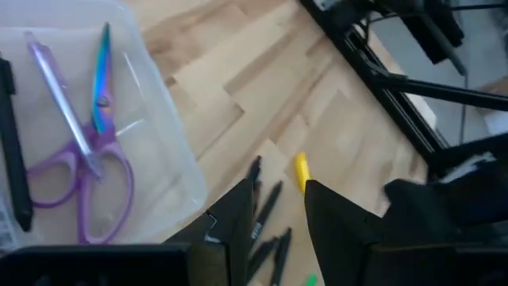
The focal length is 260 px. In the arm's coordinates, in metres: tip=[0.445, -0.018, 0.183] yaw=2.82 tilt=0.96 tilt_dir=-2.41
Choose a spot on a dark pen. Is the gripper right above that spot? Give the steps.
Dark pen: pixel (16, 166)
Spot straight below the gripper: (161, 231)
Error right in the image ≈ -0.111 m
Error up in the image ≈ 0.034 m
Image right, in the arm's axes = (cos(yaw), sin(yaw)) = (cos(2.82), sin(2.82)) = (-0.949, 0.316)
Image up, in the arm's axes = (-sin(yaw), cos(yaw)) = (-0.316, -0.949)
Move = error right × image right + error up × image up = -0.111 × (-0.949, 0.316) + 0.034 × (-0.316, -0.949) = (0.095, -0.067) m
Goal = tip + move = (0.445, -0.018) + (0.095, -0.067) = (0.540, -0.085) m
Distance to move = √(0.095² + (-0.067)²) = 0.116 m
Lined up (within 0.02 m)? 0.116 ≥ 0.02, so no
